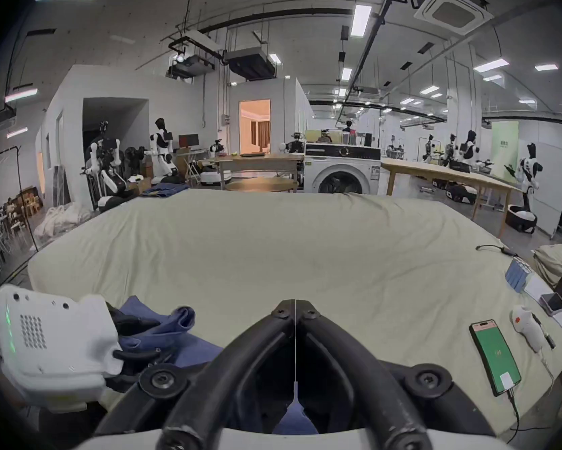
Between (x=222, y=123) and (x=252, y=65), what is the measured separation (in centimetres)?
220.0

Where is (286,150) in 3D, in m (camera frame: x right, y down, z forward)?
(0.073, -1.157, 2.811)

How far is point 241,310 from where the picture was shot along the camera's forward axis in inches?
12.67

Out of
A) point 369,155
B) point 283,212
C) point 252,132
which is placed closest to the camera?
point 283,212

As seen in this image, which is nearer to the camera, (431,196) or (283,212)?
(283,212)

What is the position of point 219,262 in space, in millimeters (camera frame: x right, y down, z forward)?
(-156, 94, 460)

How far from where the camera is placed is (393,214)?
720 mm

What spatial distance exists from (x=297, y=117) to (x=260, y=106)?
1.417m

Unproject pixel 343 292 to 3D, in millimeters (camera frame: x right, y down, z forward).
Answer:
(124, 136, 353)

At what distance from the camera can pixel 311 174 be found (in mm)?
1424

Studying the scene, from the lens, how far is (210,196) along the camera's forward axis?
104.3 centimetres

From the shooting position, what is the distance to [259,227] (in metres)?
0.643

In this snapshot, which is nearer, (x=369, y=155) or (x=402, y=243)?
(x=402, y=243)

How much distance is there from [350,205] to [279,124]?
5.946 m

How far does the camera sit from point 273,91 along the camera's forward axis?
5378 millimetres

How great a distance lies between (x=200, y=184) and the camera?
417.7 centimetres

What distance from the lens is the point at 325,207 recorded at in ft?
2.708

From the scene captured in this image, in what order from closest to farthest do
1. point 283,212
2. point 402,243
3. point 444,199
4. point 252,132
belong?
point 402,243 < point 283,212 < point 444,199 < point 252,132

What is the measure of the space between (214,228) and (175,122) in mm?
5753

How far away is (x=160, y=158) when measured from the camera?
3.302m

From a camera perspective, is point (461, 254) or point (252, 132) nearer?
point (461, 254)

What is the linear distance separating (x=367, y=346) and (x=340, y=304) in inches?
3.86

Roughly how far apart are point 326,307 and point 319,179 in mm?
1233
